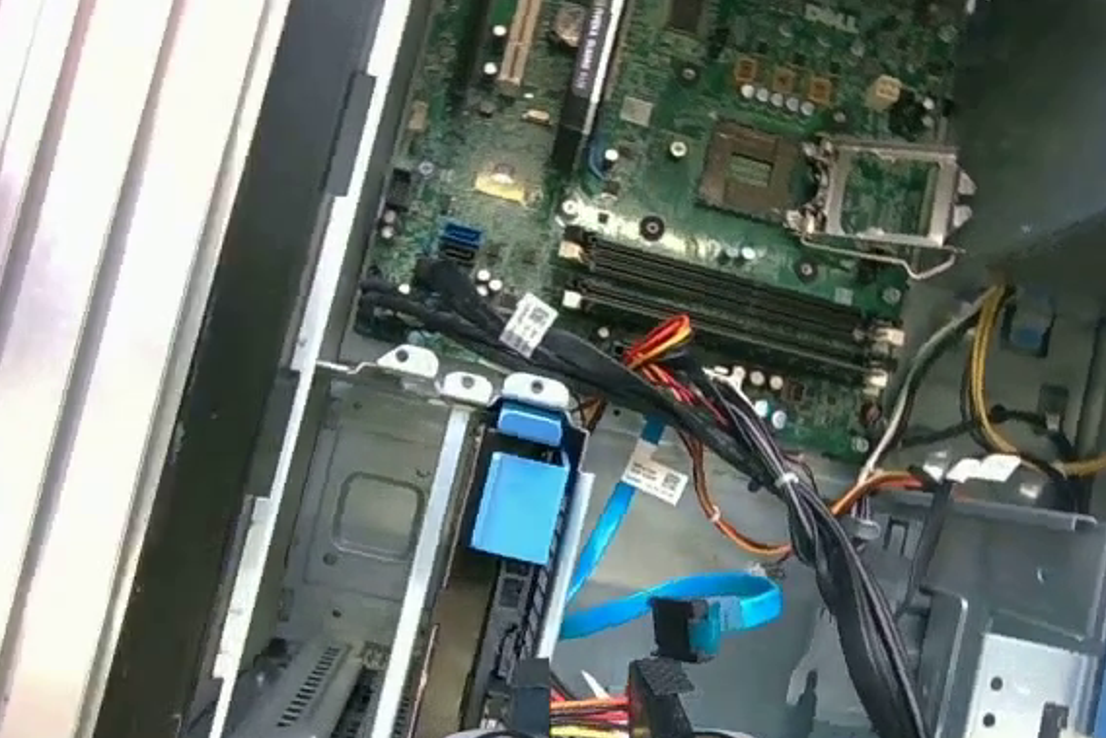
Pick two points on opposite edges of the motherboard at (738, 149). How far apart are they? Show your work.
Real size ≈ 24.9 cm
Endpoints: (432, 25), (948, 235)
Size in the image = √((948 − 432)² + (235 − 25)²) = 557 px
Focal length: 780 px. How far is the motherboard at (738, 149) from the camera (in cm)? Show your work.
Distance from the camera = focal length × real size ÷ size in the image = 780 × 24.9 ÷ 557 = 34.9 cm
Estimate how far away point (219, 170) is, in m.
0.355
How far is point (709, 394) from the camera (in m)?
0.303
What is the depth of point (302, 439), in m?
0.319
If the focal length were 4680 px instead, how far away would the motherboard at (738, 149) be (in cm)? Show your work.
Distance from the camera = focal length × real size ÷ size in the image = 4680 × 24.9 ÷ 557 = 209.2 cm
